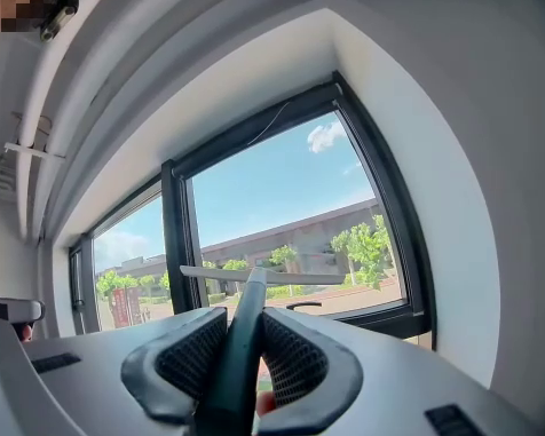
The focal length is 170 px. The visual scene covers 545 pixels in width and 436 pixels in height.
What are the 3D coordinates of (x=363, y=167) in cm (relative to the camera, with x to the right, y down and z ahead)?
(32.9, -17.9, 58.9)

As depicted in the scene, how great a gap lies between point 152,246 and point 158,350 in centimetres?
116.1

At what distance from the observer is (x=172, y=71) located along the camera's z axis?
0.52 m

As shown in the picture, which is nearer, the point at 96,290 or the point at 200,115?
the point at 200,115

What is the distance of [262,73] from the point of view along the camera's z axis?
0.52 meters

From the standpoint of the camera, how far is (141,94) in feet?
1.93

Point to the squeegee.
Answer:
(231,380)

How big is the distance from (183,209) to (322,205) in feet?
2.05

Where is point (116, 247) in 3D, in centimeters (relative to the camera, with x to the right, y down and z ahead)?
(-134.4, 25.9, 112.4)

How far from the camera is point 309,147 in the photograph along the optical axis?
0.68m

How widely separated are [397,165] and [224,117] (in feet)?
2.21

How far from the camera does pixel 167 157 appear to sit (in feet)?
2.59

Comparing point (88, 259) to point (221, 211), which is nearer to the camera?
point (221, 211)

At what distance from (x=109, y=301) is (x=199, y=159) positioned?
1673 mm

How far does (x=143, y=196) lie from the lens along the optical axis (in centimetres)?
98.1

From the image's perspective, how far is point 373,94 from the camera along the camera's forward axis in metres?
0.41

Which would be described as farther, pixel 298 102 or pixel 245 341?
pixel 298 102

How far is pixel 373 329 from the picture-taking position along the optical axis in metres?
0.47
